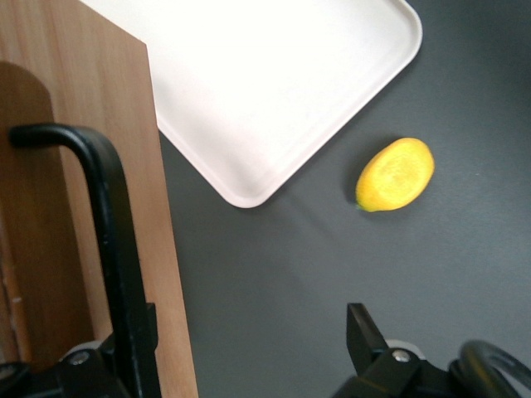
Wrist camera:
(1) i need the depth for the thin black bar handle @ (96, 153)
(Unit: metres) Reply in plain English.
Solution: From where the picture was taken, the thin black bar handle @ (96, 153) is about 0.102 metres away.
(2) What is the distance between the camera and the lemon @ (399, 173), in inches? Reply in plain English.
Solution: In camera coordinates, the lemon @ (399, 173) has a depth of 11.9 inches.
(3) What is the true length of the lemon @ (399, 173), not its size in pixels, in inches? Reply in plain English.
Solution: Along its longest axis, the lemon @ (399, 173) measures 3.3 inches.
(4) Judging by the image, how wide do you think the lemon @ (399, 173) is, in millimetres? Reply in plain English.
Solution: Edge to edge, the lemon @ (399, 173) spans 55 millimetres.
